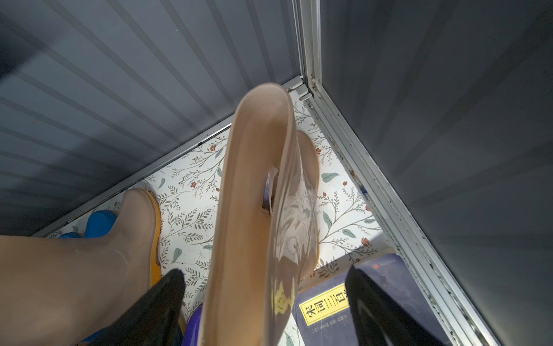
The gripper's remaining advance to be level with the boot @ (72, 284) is 10.8 centimeters.
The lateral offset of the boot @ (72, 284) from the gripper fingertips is 27.1 centimeters to the left.
